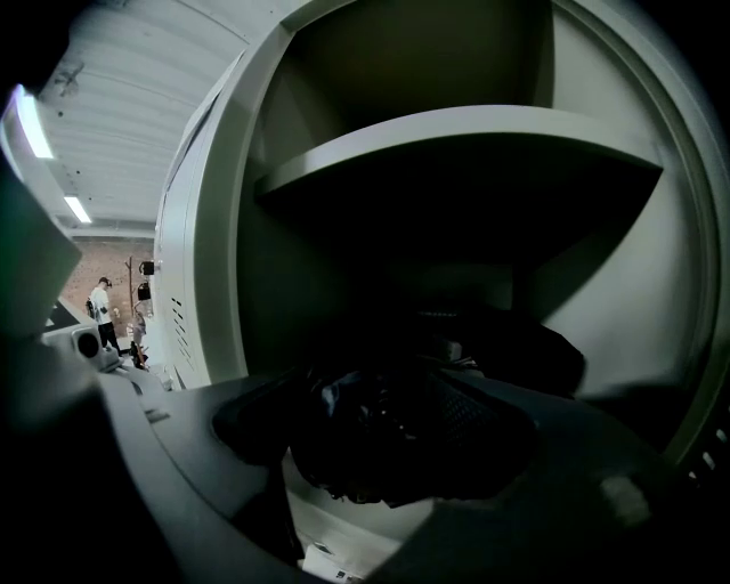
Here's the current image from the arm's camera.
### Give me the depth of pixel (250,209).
Roughly 126mm

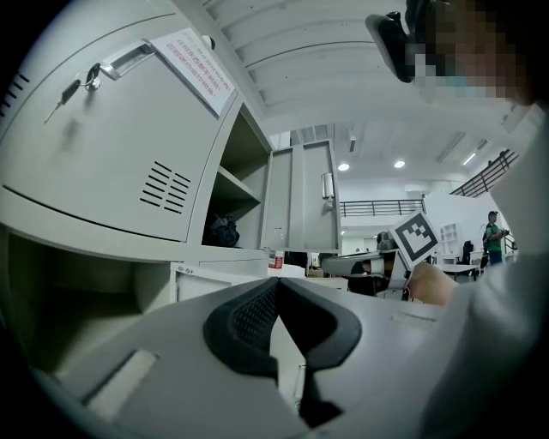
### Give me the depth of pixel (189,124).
Roughly 170mm

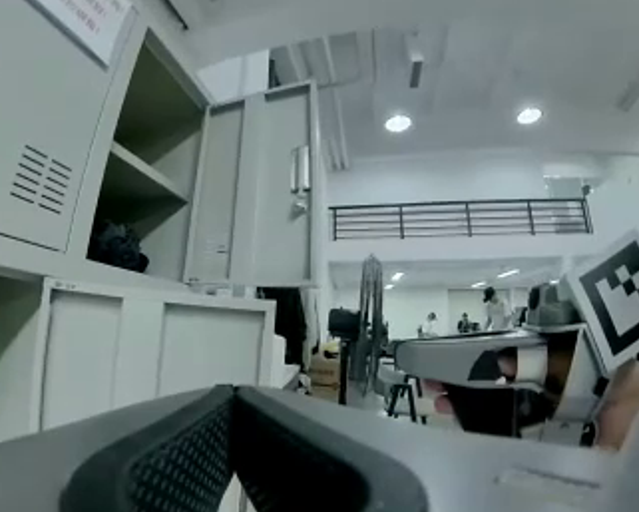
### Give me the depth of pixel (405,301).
Roughly 7227mm

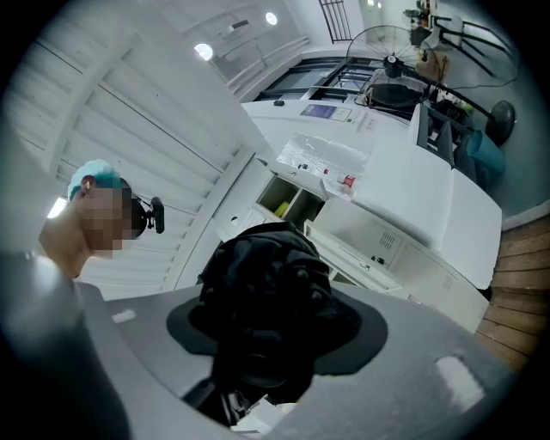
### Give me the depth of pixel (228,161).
Roughly 1666mm

